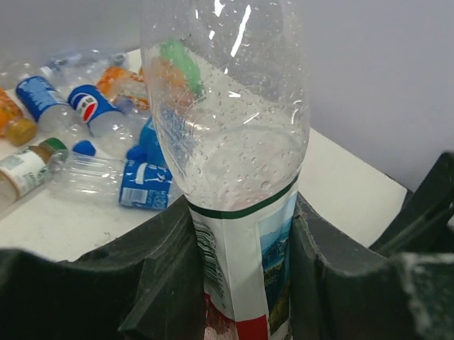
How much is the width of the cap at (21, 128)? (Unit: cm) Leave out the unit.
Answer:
4.1
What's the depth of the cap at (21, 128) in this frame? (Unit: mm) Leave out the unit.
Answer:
511
